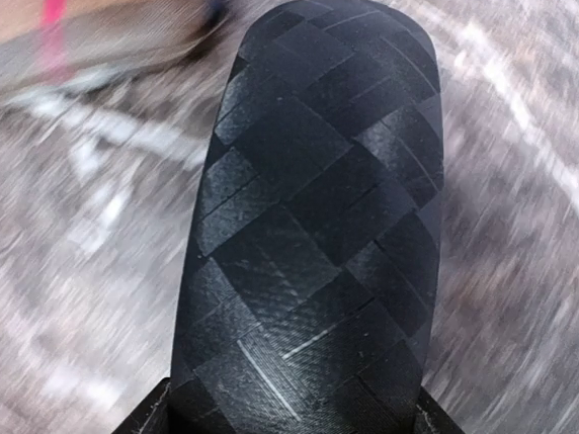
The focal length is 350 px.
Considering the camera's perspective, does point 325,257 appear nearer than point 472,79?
Yes

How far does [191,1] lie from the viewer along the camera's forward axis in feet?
0.355

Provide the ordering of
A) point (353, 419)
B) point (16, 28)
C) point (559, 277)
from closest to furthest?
1. point (353, 419)
2. point (16, 28)
3. point (559, 277)

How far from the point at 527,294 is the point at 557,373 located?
0.046 m

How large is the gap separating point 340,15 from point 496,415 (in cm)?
16.4

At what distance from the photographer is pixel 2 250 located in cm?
12.0

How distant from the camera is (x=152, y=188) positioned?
127 millimetres

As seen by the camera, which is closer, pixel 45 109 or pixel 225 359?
pixel 225 359

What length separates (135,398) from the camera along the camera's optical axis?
0.371ft

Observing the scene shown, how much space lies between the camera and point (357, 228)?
72 mm

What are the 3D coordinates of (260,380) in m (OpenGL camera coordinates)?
(-0.006, -0.035, -0.068)

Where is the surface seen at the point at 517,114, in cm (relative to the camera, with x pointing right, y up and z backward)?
(11.0, 4.9, -13.8)

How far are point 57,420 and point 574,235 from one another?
25.3cm

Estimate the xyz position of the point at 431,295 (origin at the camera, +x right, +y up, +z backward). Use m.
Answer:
(0.032, -0.018, -0.073)

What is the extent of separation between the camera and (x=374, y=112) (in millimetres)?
77

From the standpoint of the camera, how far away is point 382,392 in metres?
0.065

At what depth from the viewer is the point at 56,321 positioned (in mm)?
116

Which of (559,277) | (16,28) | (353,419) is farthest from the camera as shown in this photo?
(559,277)

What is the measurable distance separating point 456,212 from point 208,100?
110 millimetres

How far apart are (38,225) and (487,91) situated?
0.694 ft

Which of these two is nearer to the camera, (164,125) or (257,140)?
(257,140)

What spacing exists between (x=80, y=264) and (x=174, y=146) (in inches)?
2.41

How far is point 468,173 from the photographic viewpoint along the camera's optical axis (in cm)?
13.2
